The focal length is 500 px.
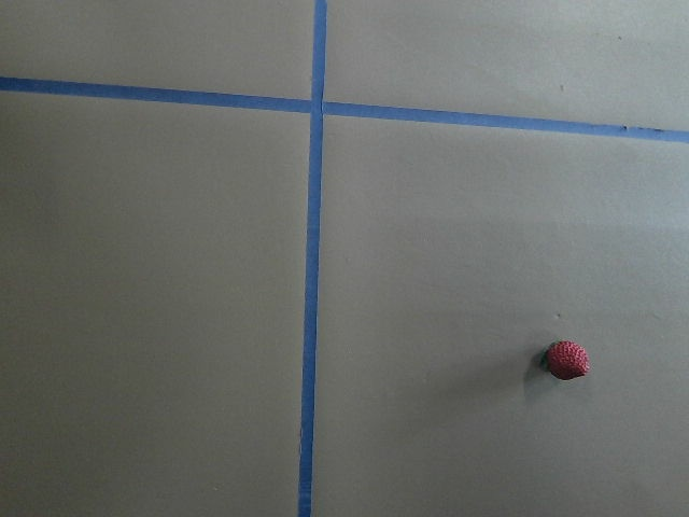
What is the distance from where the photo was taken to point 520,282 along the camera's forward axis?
1.351 ft

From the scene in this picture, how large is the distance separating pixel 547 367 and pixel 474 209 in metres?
0.144

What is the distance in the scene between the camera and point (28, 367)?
1.163ft

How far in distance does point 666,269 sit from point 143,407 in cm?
44.2

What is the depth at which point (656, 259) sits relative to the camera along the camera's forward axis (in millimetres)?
431

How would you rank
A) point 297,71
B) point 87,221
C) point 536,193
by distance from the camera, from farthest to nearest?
point 536,193
point 297,71
point 87,221

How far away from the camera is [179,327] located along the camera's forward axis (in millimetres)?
371

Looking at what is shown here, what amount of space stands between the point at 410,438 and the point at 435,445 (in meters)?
0.021

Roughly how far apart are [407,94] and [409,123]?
2.3 centimetres

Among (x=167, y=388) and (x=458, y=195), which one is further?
(x=458, y=195)

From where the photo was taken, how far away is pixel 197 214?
0.374 m

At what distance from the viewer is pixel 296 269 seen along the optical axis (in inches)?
15.14

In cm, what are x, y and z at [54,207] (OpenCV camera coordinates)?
(-20.9, -3.9, 35.9)

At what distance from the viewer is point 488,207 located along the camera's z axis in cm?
40.9

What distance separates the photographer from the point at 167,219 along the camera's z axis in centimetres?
37.1

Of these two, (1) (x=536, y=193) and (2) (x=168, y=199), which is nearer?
(2) (x=168, y=199)

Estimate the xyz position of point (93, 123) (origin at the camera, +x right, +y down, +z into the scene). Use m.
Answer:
(-0.183, -0.101, 0.364)

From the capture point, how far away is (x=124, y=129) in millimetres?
367

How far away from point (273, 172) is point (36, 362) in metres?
0.218

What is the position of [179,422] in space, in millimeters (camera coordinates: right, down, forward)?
(-122, 119, 369)

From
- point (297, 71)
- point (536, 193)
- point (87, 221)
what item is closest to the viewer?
point (87, 221)

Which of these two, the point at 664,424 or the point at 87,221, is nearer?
the point at 87,221

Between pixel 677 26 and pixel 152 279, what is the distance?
492 mm
